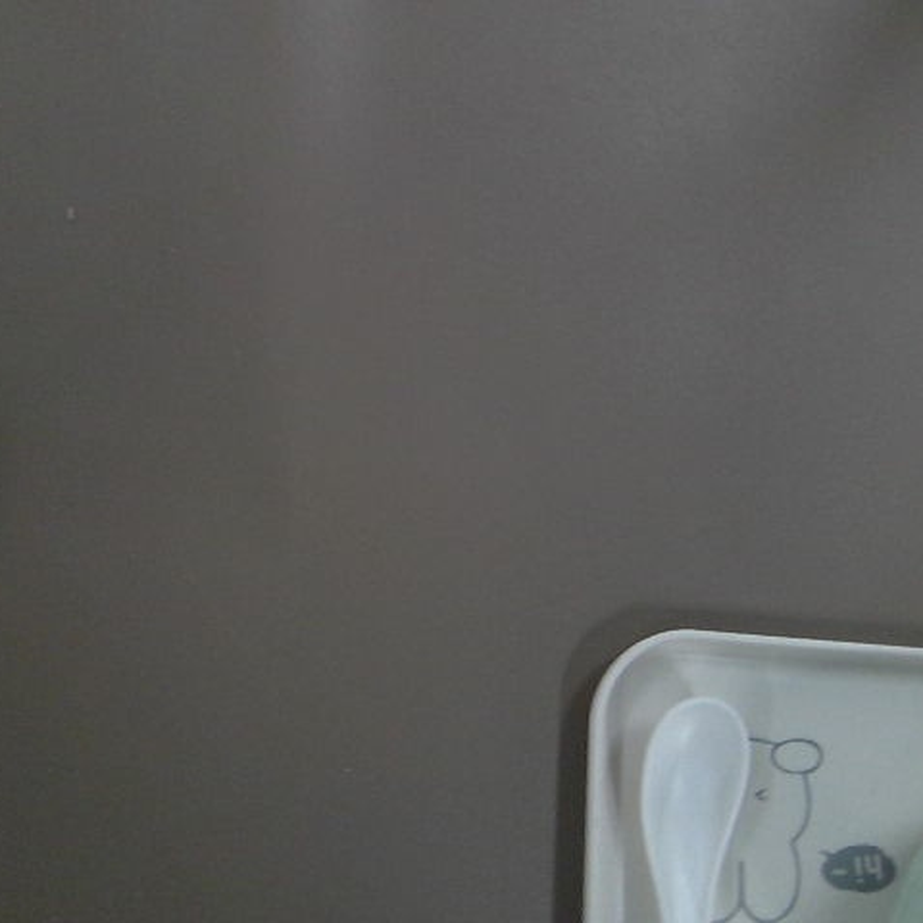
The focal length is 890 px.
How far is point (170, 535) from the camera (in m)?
0.297
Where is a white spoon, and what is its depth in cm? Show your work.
Position in the image: (698, 758)
Edges: (641, 810), (737, 810)
Span in pixels = 737 - 641 = 96 px
Real span ≈ 3.3 cm
Distance from the camera = focal length * real span / span in pixels = 890 * 3.3 / 96 = 30.6 cm
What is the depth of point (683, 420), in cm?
33.2
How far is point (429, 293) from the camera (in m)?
0.323
